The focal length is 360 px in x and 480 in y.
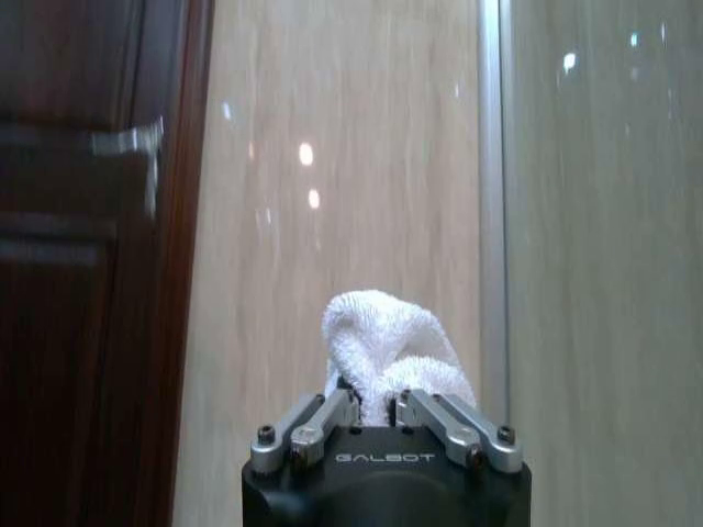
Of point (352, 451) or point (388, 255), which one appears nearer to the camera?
point (352, 451)

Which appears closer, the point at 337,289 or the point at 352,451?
the point at 352,451

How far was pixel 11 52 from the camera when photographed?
72.9cm

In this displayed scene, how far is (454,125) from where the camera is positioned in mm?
686

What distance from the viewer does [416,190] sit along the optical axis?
66.2cm

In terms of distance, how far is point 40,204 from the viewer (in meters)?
0.695

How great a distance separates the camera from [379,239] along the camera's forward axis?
644 millimetres

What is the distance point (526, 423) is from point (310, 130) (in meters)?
0.557

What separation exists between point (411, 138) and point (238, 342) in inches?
16.56

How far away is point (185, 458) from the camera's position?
0.570 meters

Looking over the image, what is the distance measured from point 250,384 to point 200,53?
45.9 cm

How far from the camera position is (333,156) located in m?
0.659

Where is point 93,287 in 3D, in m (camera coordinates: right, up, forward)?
(-0.512, -0.030, 0.684)

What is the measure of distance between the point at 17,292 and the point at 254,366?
49.2 centimetres

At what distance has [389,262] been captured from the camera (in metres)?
0.640

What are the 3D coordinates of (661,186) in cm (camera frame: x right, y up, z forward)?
(60.3, 11.9, 69.1)

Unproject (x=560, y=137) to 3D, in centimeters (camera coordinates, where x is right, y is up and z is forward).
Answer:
(43.0, 20.3, 73.7)

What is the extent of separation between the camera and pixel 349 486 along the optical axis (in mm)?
109

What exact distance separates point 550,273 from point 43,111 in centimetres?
105.7

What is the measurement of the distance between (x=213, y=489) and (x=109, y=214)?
459mm
